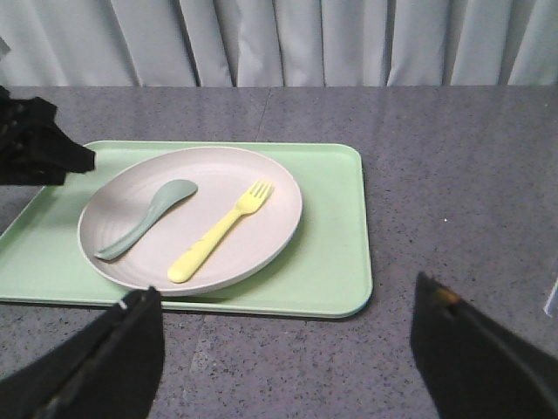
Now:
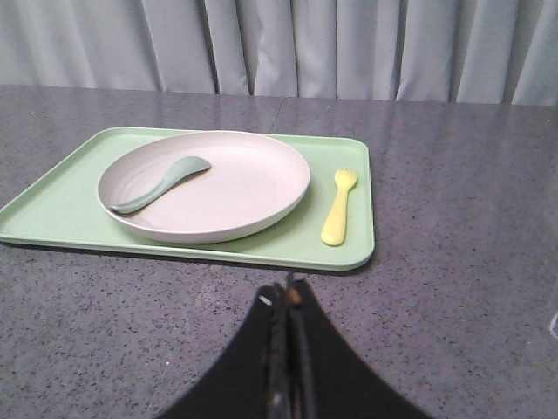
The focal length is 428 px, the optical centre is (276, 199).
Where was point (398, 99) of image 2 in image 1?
[389, 85]
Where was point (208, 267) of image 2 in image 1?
[202, 318]
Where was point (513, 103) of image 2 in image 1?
[510, 83]
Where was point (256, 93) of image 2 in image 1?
[240, 84]
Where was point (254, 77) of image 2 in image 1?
[236, 66]
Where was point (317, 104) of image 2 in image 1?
[305, 95]
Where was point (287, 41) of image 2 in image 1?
[269, 28]
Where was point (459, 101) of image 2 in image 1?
[453, 84]
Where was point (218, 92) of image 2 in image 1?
[199, 85]
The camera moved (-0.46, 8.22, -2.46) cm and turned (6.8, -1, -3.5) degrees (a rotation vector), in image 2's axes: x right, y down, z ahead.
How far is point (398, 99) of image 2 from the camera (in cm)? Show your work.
Same point in image 1: (389, 85)
Lens distortion: small
Corrected for the turn = (389, 85) rotated by (-6.8, 1, 3.5) degrees = (399, 145)
Parallax in y = 145 - 99 = 46 px
Pixels from centre = 145 - 199 = -54 px
Depth = (focal length * move down - pixels from centre * move ahead) / parallax = (428 * 8.22 - (-54) * (-2.46)) / 46 = (3518.16 - 132.84) / 46 = 3385.32 / 46 = 73.6 cm
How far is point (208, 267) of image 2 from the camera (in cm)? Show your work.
Same point in image 1: (202, 318)
Lens distortion: small
Corrected for the turn = (202, 318) rotated by (-6.8, 1, 3.5) degrees = (198, 370)
Parallax in y = 370 - 267 = 103 px
Pixels from centre = 370 - 199 = 171 px
Depth = (focal length * move down - pixels from centre * move ahead) / parallax = (428 * 8.22 - 171 * (-2.46)) / 103 = (3518.16 - (-420.66)) / 103 = 3938.82 / 103 = 38.2 cm
